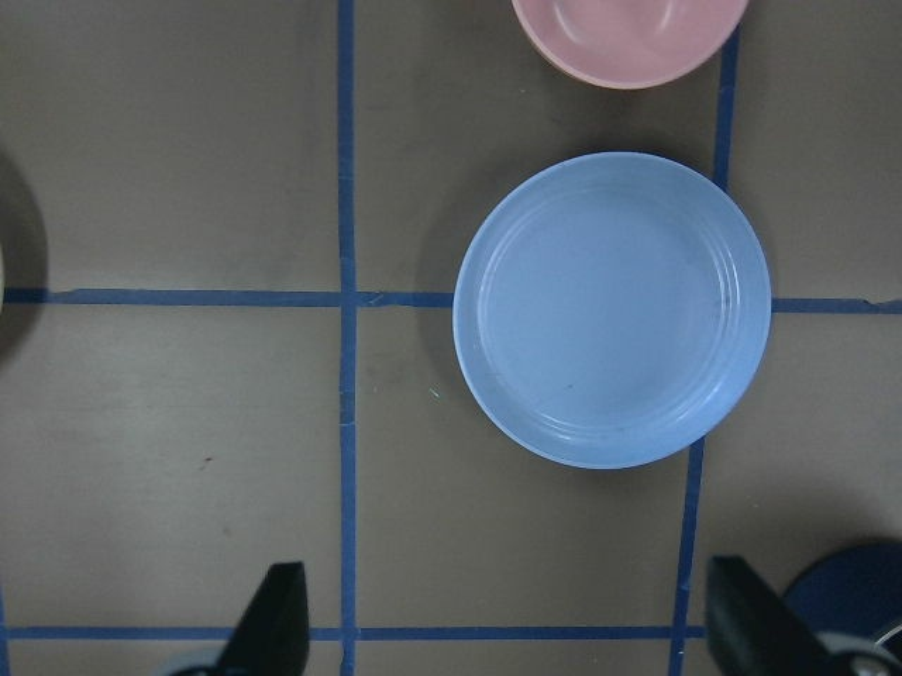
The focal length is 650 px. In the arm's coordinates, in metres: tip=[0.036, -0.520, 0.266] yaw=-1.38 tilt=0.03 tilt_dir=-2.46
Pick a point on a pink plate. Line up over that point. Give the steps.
Pink plate: pixel (609, 42)
Spot straight below the gripper: (468, 380)
Offset right in the image ≈ 0.090 m
Offset up in the image ≈ 0.208 m
Image right, in the arm's axes = (cos(yaw), sin(yaw)) = (cos(-1.38), sin(-1.38)) = (0.190, -0.982)
Image up, in the arm's axes = (-sin(yaw), cos(yaw)) = (0.982, 0.190)
Move = offset right · image right + offset up · image up = 0.090 · (0.190, -0.982) + 0.208 · (0.982, 0.190) = (0.221, -0.049) m
Goal = tip + move = (0.036, -0.520) + (0.221, -0.049) = (0.257, -0.569) m
Length of the move = √(0.221² + (-0.049)²) = 0.226 m
Lined up before the move (within 0.02 m)? 0.226 ≥ 0.02, so no
